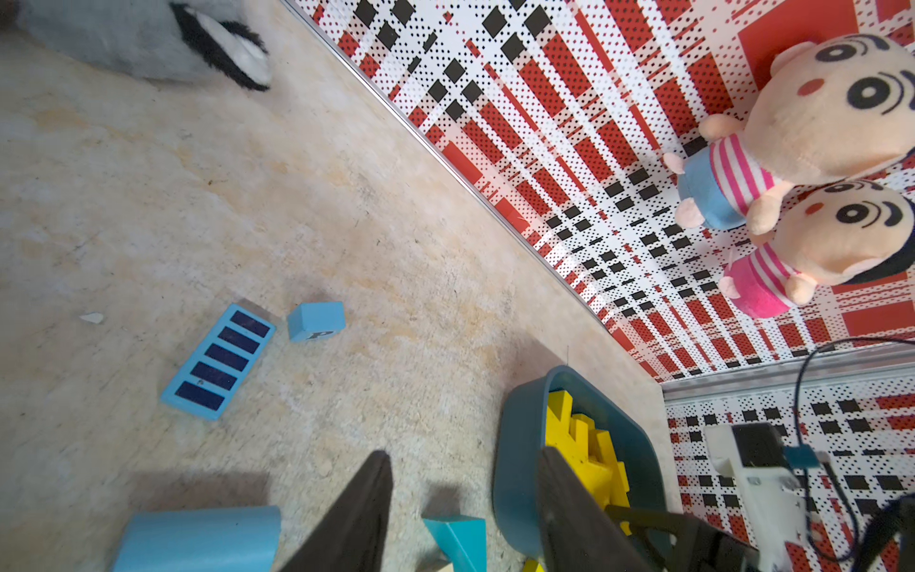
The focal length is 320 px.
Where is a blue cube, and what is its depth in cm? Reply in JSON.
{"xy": [316, 320], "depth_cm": 21.5}
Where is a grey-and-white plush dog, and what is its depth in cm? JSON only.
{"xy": [144, 38], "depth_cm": 17.5}
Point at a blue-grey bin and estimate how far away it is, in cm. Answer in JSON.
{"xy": [522, 430], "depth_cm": 29.7}
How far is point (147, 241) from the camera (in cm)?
19.1
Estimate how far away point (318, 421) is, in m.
0.221
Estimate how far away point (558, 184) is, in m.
0.485
